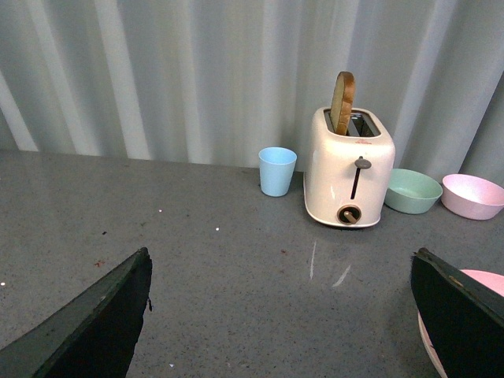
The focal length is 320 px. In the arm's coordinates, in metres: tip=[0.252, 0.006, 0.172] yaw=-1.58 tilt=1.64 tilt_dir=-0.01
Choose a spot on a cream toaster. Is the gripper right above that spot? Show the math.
Cream toaster: pixel (347, 175)
Spot straight below the gripper: below the picture
Offset right in the picture ≈ 0.146 m
Offset up in the picture ≈ 0.376 m
Picture right, in the arm's axes = (cos(yaw), sin(yaw)) = (cos(-1.58), sin(-1.58)) = (-0.009, -1.000)
Picture up, in the arm's axes = (-sin(yaw), cos(yaw)) = (1.000, -0.009)
Move = offset right × picture right + offset up × picture up = 0.146 × (-0.009, -1.000) + 0.376 × (1.000, -0.009) = (0.375, -0.149) m
New position = tip + move = (0.252, 0.006) + (0.375, -0.149) = (0.627, -0.143) m
Length of the move = √(0.375² + (-0.149)²) = 0.404 m
Lined up (within 0.02 m)? 0.404 ≥ 0.02, so no
